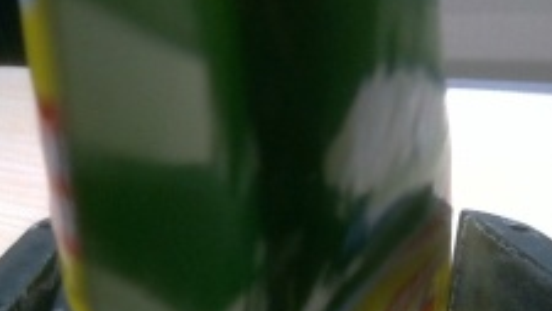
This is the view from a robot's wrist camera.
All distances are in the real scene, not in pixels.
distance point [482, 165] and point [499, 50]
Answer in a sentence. Going straight from point [482, 165] to point [499, 50] covers 140.8 centimetres.
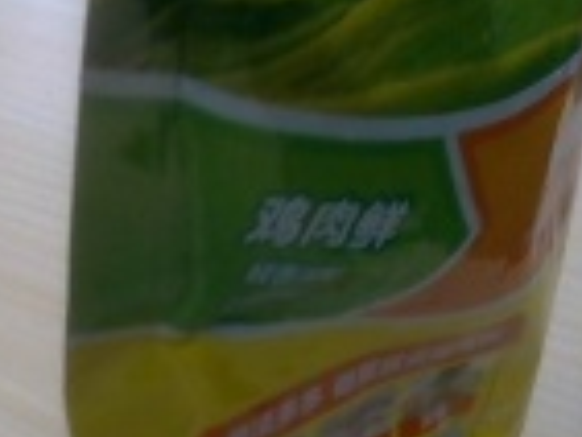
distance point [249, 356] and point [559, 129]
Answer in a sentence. Going straight from point [249, 356] to point [559, 129] covers 4.6 centimetres.
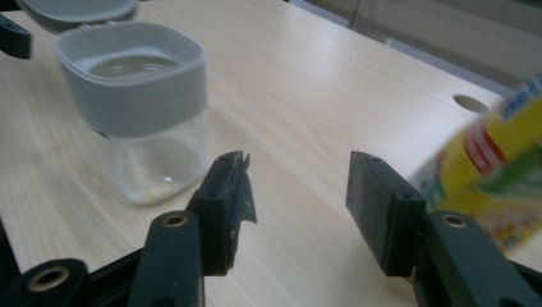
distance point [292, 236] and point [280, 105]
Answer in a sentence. Going straight from point [292, 236] to point [280, 105] covers 17.0 centimetres.
